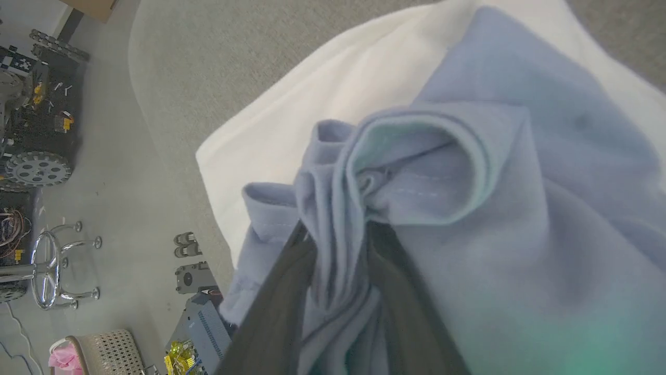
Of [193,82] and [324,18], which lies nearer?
[324,18]

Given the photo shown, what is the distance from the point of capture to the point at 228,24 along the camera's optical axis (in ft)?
0.674

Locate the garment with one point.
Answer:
[520,208]

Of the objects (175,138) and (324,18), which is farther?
(175,138)

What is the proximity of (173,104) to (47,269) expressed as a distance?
1674 mm

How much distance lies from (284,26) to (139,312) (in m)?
1.234

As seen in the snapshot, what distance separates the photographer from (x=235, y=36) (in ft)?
0.656

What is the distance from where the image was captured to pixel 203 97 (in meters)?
0.216

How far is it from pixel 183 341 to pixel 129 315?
0.716 meters

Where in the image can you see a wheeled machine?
(36, 166)

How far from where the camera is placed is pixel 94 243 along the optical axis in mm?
1149

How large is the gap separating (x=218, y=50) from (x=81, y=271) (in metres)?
1.563

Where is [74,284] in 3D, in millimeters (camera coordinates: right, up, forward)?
(-1274, -479, 1198)

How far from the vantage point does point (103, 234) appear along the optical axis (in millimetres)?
1118

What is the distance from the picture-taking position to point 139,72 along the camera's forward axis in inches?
11.71

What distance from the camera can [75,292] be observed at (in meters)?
1.192

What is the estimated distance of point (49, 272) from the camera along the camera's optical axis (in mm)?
1196

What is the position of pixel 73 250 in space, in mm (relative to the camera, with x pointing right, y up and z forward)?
(-1298, -315, 1221)

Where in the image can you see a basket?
(104, 349)
